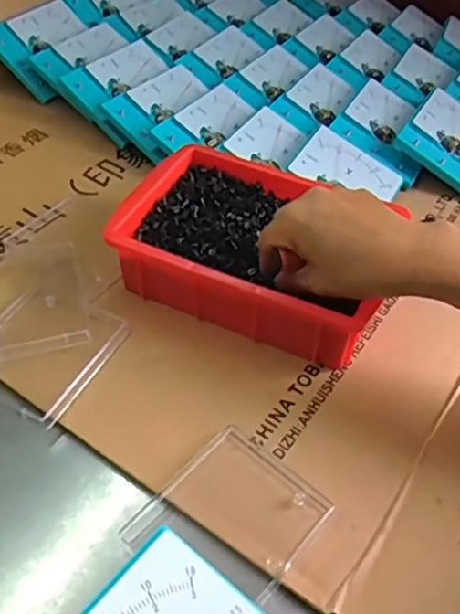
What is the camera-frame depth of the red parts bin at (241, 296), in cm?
45.3
